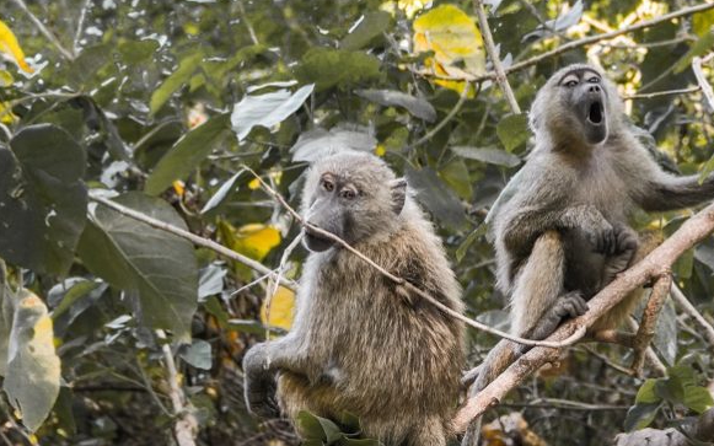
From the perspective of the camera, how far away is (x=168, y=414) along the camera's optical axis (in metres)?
6.82

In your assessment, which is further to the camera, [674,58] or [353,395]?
[674,58]

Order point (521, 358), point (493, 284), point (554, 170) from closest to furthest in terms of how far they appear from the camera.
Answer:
1. point (521, 358)
2. point (554, 170)
3. point (493, 284)

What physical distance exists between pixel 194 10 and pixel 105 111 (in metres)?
3.81

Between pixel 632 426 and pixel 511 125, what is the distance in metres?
1.29

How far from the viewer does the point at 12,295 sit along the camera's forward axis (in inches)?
202

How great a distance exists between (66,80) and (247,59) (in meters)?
1.90

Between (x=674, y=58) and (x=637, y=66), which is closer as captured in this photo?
(x=674, y=58)

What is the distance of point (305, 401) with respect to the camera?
16.4 feet

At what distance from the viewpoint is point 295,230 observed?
6.19 meters

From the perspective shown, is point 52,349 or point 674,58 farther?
point 674,58

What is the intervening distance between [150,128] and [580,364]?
3.85 metres

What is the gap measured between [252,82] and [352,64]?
7.24ft

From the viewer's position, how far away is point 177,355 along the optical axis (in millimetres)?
6959

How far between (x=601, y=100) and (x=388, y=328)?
1.53 meters

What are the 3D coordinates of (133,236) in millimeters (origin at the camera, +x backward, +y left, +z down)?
(-4994, 799, 47)

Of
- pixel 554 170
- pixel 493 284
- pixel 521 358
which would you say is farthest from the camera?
pixel 493 284

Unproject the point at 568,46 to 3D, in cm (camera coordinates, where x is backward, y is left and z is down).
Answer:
(-588, -91, -76)

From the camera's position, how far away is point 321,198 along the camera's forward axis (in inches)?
203

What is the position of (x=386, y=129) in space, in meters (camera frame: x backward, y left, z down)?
(-6.38, -0.14, -0.43)

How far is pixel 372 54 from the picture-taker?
6122mm

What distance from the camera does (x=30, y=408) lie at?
476cm

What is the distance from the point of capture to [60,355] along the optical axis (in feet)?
23.7
